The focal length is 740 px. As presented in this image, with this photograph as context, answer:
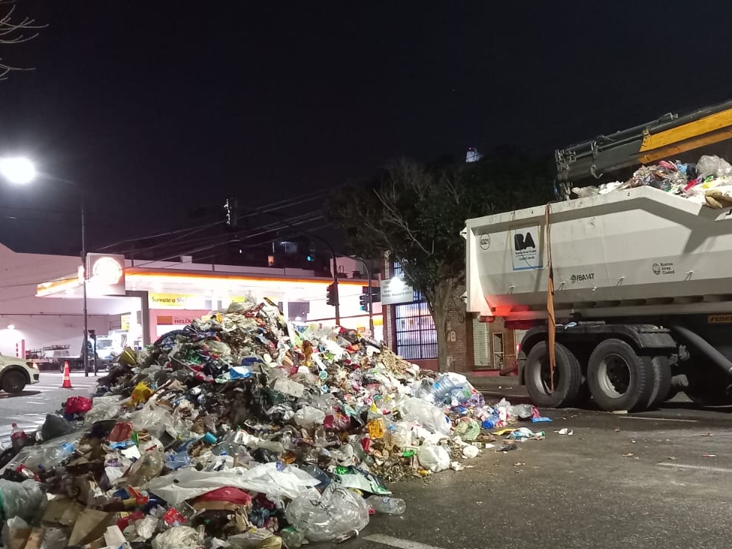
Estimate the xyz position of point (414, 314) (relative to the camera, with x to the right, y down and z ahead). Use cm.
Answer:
(167, 135, 2477)

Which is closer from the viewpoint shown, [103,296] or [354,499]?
[354,499]

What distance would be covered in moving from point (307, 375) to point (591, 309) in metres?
4.73

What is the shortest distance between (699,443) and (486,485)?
2636 mm

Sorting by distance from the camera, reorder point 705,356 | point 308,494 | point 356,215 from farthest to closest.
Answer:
point 356,215, point 705,356, point 308,494

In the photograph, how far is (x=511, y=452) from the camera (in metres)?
7.17

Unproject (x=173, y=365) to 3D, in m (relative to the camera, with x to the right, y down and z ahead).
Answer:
(-1.87, 0.90, 7.42)

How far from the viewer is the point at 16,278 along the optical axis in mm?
48911

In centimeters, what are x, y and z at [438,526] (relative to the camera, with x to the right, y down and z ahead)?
(47, 161, 461)

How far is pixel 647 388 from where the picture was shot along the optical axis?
355 inches

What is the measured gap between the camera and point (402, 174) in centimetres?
1905

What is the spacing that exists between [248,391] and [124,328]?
106ft

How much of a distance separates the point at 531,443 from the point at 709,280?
3.01 metres

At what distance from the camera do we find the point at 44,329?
48.5 metres

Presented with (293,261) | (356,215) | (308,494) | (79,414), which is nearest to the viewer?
(308,494)

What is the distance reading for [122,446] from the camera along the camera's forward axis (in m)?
5.12

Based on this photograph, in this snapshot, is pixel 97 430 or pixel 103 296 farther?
pixel 103 296

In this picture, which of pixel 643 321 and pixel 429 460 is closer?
pixel 429 460

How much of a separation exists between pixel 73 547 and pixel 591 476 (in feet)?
12.4

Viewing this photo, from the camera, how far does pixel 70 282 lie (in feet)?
117

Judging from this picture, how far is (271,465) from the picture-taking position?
5020 mm

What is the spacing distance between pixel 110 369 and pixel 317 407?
10.4 feet

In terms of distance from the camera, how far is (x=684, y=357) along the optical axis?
30.1ft
